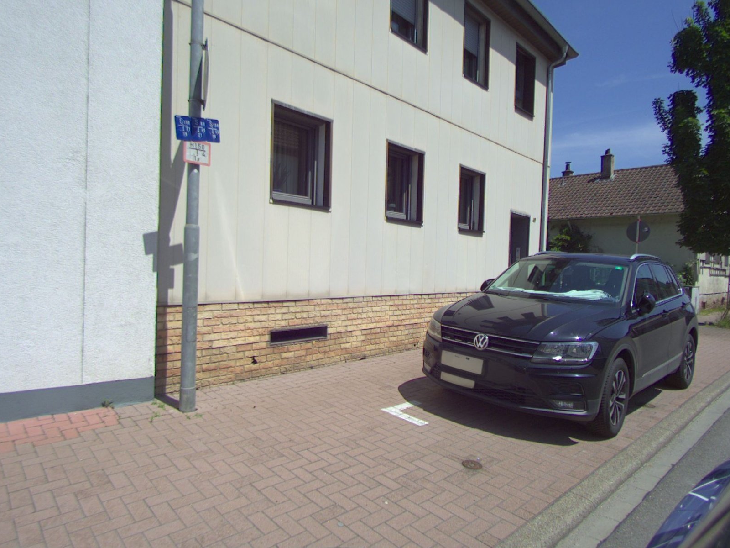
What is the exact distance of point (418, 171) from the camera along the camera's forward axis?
24.3 ft

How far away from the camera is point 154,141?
4104 mm

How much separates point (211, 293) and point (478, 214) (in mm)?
5923

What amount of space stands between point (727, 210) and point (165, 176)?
49.7ft

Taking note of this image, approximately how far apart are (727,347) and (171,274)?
419 inches

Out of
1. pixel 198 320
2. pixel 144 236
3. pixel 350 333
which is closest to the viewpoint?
pixel 144 236

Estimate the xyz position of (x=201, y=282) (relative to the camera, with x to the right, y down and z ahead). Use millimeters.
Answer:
(-1682, 85, 4557)

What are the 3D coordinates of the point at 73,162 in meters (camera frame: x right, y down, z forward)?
(-2.46, -0.90, 3.68)

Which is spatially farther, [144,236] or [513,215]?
[513,215]

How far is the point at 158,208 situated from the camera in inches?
165

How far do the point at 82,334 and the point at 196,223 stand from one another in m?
1.43

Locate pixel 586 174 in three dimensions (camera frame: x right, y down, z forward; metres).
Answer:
(11.81, -5.13, 24.90)

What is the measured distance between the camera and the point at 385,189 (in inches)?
262

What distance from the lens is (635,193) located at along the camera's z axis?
68.3ft

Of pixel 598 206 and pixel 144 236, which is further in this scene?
pixel 598 206

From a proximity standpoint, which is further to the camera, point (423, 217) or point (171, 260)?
point (423, 217)

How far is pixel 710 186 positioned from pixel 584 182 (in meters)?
11.2

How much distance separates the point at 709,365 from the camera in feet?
24.7

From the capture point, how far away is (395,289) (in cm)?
689

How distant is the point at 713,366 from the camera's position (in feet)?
24.6

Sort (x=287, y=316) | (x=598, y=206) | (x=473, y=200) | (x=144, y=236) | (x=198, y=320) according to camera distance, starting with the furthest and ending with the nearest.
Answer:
(x=598, y=206) > (x=473, y=200) > (x=287, y=316) > (x=198, y=320) > (x=144, y=236)

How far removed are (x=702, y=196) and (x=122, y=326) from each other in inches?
589

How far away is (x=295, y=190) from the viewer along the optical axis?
20.3ft
